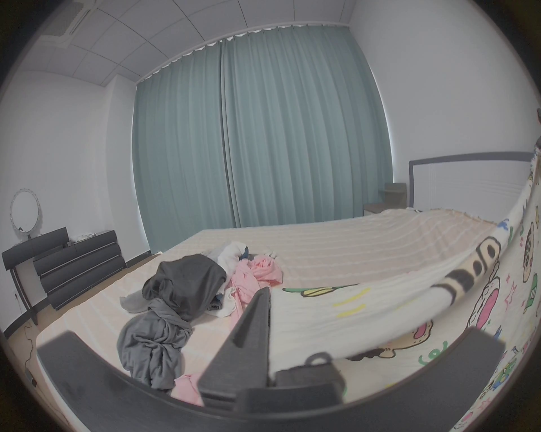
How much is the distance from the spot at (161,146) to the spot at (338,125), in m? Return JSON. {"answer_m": 2.09}
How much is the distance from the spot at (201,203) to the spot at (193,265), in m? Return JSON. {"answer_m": 1.33}
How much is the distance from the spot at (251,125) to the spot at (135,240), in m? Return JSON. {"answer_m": 2.18}
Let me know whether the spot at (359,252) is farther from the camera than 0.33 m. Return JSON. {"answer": true}
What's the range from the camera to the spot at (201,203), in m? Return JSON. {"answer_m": 1.56}
